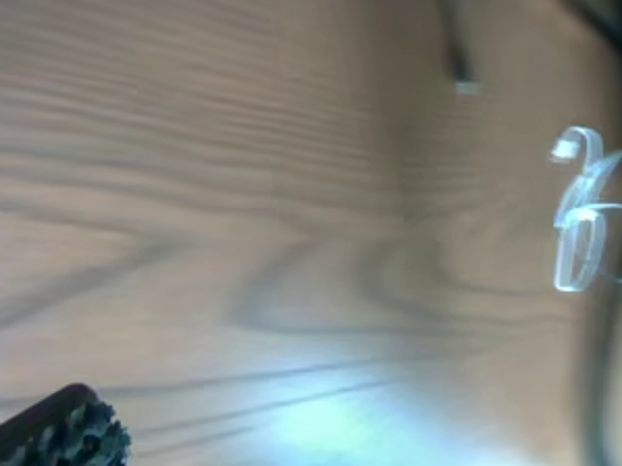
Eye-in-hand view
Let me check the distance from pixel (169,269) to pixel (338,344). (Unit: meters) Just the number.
0.137

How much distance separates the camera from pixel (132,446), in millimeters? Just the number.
299

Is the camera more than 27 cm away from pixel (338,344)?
yes

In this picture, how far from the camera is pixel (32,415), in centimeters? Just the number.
8.8

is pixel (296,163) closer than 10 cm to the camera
no

